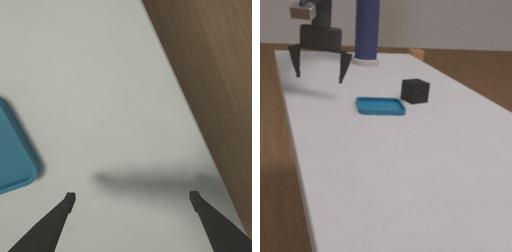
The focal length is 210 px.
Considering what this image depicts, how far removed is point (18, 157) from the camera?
204mm

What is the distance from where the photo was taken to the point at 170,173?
0.696 ft

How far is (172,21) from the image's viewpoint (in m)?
0.76

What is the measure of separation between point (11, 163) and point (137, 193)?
0.427 ft

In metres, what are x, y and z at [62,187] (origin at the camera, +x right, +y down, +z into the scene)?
(-0.066, 0.064, 0.217)

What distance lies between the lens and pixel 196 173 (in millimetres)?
212

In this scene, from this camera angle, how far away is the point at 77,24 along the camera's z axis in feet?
0.56

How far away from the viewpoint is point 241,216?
1020mm

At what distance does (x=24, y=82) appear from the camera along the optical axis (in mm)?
184

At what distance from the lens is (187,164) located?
209 millimetres

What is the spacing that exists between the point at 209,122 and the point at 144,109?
75.9 cm

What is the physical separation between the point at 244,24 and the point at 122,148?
2.653 ft

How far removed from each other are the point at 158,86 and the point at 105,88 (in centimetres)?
4.7

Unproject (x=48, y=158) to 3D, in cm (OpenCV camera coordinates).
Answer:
(-7.7, 3.2, 20.7)

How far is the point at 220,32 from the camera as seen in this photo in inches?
30.20

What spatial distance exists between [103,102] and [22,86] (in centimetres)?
7.3

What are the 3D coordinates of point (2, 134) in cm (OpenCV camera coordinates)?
(-11.6, 0.8, 19.6)
